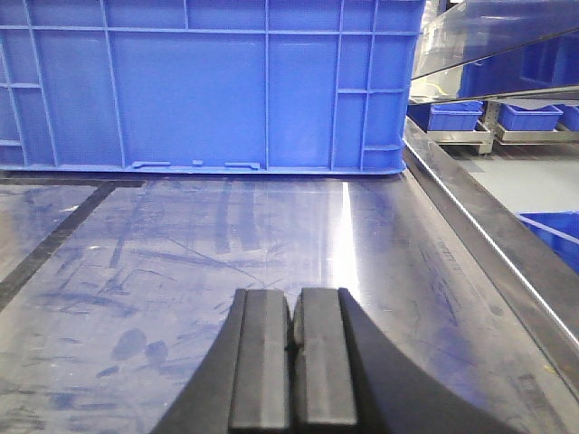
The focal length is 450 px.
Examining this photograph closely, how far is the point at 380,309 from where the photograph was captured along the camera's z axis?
0.844ft

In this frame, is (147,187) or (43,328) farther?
(147,187)

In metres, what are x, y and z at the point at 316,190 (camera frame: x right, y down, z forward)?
(0.025, -0.011, 0.416)

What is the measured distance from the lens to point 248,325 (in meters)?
0.096

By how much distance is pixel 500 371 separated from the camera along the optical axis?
216mm

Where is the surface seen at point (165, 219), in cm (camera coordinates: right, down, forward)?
(-9.9, 1.4, 35.5)

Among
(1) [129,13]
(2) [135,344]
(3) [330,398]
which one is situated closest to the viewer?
(3) [330,398]

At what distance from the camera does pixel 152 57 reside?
39.8 centimetres

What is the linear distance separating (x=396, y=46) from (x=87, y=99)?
284 mm

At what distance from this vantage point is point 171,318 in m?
0.246

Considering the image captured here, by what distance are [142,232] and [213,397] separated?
27.9 centimetres

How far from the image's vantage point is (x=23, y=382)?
8.00 inches

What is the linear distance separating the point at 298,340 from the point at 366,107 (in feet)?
1.171

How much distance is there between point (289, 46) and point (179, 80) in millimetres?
104

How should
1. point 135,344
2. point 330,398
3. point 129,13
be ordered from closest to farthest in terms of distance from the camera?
point 330,398, point 135,344, point 129,13

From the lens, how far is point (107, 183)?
16.58 inches

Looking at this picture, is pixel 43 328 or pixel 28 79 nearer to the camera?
pixel 43 328

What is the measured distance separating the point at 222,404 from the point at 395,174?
40.7 centimetres

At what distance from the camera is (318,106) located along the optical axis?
42.2 centimetres

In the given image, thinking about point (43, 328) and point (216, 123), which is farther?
point (216, 123)

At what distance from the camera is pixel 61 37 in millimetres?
387

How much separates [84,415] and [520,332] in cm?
21.8

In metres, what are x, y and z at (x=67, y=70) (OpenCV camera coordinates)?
(-0.197, -0.116, 0.400)
